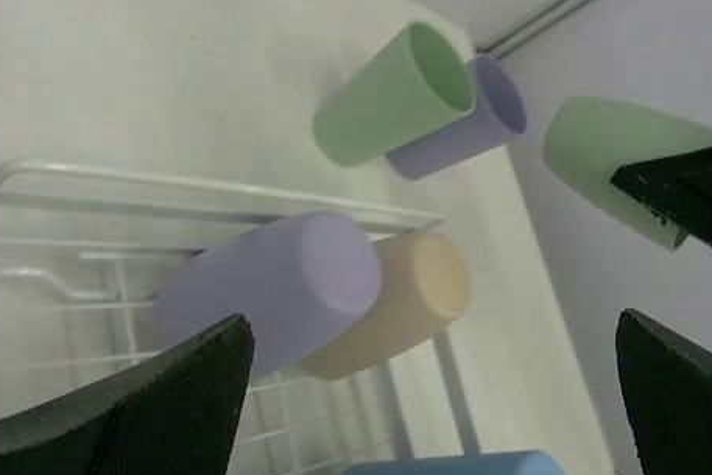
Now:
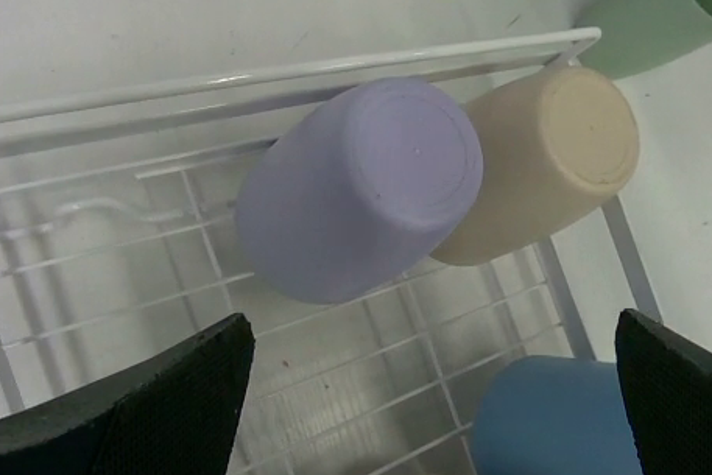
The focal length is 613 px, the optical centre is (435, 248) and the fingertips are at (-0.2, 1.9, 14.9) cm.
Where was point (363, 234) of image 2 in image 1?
[296, 312]
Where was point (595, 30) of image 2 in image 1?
[442, 215]
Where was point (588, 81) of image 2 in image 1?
[442, 244]
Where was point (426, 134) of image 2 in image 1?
[350, 251]
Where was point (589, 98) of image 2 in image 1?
[442, 254]
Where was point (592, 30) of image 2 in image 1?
[441, 215]
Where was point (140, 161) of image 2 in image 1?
[88, 242]
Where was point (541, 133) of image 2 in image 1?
[414, 269]
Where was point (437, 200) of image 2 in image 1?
[353, 295]
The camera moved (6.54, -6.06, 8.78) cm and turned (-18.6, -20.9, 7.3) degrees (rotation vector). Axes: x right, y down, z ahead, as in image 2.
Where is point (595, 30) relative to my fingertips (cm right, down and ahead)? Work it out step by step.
Same point in image 1: (442, 215)
Lens distortion: small
Corrected for the turn = (442, 215) rotated by (18.6, 20.9, -7.3) degrees = (669, -25)
Shift in x = 669 - 595 = 74 px
Pixels from centre = 669 - 435 = 234 px
Depth = (focal length * move right - pixels from centre * move ahead) / shift = (613 * 6.54 - 234 * 8.78) / 74 = (4009.02 - 2054.52) / 74 = 1954.5 / 74 = 26.4 cm
Right of the camera = (x - centre x) * depth / focal length = (595 - 435) * 26.4 / 613 = 6.9 cm
Down from the camera = (y - centre y) * depth / focal length = (30 - 248) * 26.4 / 613 = -9.4 cm
Offset = (right, down, depth) - fingertips = (6.9, -9.4, 26.4) - (-0.2, 1.9, 14.9) = (7.1, -11.3, 11.5) cm
Would the fingertips close on that exact spot? no
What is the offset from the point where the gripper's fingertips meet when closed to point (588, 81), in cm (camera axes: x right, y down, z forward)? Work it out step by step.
Same point in image 1: (442, 244)
Lens distortion: small
Corrected for the turn = (442, 244) rotated by (18.6, 20.9, -7.3) degrees = (672, 10)
Shift in x = 672 - 588 = 84 px
Pixels from centre = 672 - 435 = 237 px
Depth = (focal length * move right - pixels from centre * move ahead) / shift = (613 * 6.54 - 237 * 8.78) / 84 = (4009.02 - 2080.86) / 84 = 1928.16 / 84 = 23.0 cm
Right of the camera = (x - centre x) * depth / focal length = (588 - 435) * 23.0 / 613 = 5.7 cm
Down from the camera = (y - centre y) * depth / focal length = (81 - 248) * 23.0 / 613 = -6.3 cm
Offset = (right, down, depth) - fingertips = (5.7, -6.3, 23.0) - (-0.2, 1.9, 14.9) = (5.9, -8.2, 8.1) cm
Would the fingertips close on that exact spot? no
